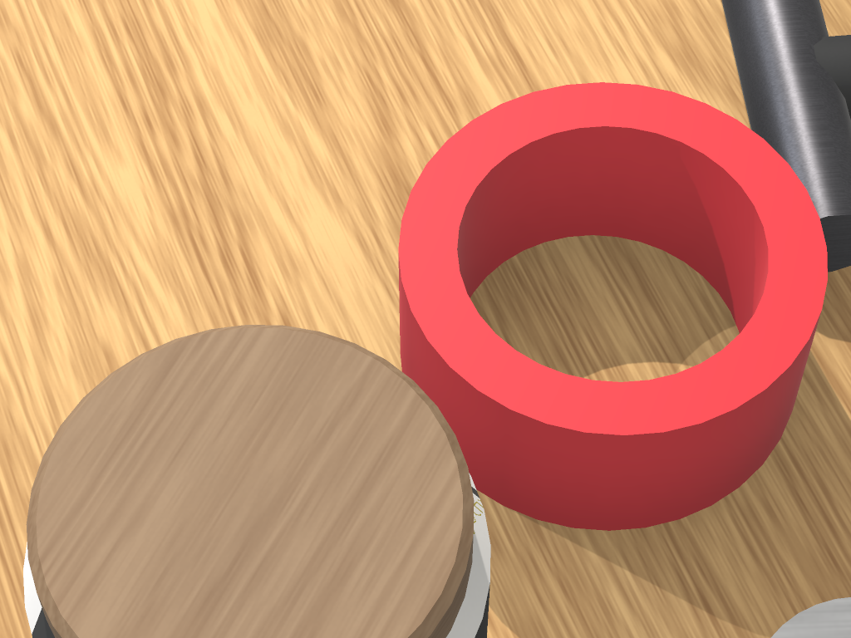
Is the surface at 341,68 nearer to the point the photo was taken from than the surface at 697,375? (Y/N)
N

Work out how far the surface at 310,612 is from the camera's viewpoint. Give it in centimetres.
36.0 cm

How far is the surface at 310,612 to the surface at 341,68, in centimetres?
27.4 cm

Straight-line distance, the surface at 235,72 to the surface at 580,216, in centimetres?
11.3 cm

